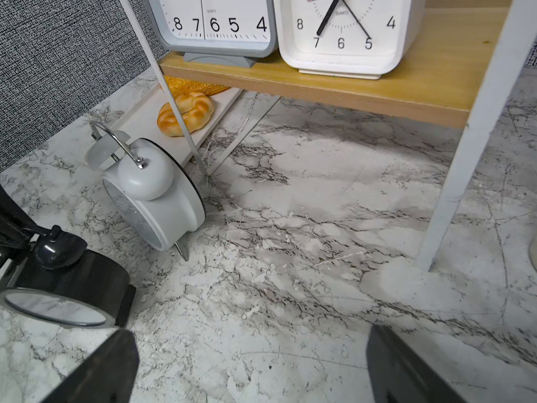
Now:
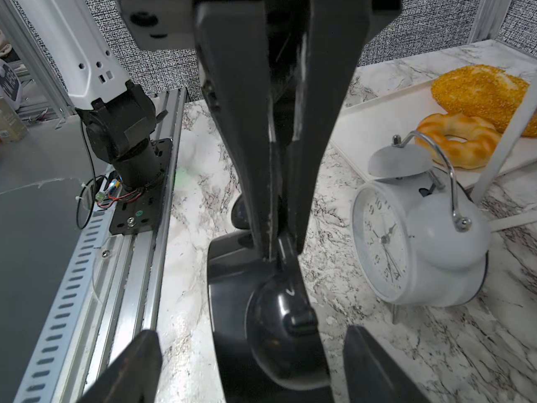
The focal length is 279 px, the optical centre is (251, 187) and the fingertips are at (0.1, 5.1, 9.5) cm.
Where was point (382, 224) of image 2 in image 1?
[126, 199]
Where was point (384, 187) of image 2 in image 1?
[103, 172]
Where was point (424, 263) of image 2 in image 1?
[147, 202]
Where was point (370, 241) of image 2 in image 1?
[134, 217]
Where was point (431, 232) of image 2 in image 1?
[132, 180]
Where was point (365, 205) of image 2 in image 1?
[114, 195]
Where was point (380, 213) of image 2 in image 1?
[120, 194]
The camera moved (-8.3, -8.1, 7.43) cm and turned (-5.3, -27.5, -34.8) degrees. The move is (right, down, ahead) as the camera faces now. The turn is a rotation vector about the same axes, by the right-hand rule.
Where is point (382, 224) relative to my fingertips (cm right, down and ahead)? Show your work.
In image 1: (126, 199)
Lens distortion: small
Without the rotation = (126, 199) rotated by (5.3, 27.5, 34.8) degrees = (281, 144)
Disparity in x = 281 - 382 = -101 px
Pixels from centre = 281 - 251 = 30 px
Depth = (focal length · move right - pixels from centre · move ahead) / disparity = (279 · (-8.3) - 30 · 7.43) / (-101) = (-2315.7 - 222.9) / (-101) = -2538.6 / (-101) = 25.1 cm
Right of the camera ≈ 11.7 cm
Down from the camera ≈ 3.1 cm
Offset = (right, down, depth) - fingertips = (11.7, 3.1, 25.1) - (0.1, 5.1, 9.5) = (11.6, -2.0, 15.6) cm
Would closing now pinch that exact spot? no
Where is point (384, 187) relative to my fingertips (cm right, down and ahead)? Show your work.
In image 1: (103, 172)
Lens distortion: small
Without the rotation = (103, 172) rotated by (5.3, 27.5, 34.8) degrees = (279, 113)
Disparity in x = 279 - 384 = -105 px
Pixels from centre = 279 - 251 = 28 px
Depth = (focal length · move right - pixels from centre · move ahead) / disparity = (279 · (-8.3) - 28 · 7.43) / (-105) = (-2315.7 - 208.04) / (-105) = -2523.74 / (-105) = 24.0 cm
Right of the camera = (x - centre x) · depth / focal length = (384 - 251) · 24.0 / 279 = 11.4 cm
Down from the camera = (y - centre y) · depth / focal length = (187 - 187) · 24.0 / 279 = 0.0 cm
Offset = (right, down, depth) - fingertips = (11.4, 0.0, 24.0) - (0.1, 5.1, 9.5) = (11.3, -5.1, 14.5) cm
Would closing now pinch that exact spot? no
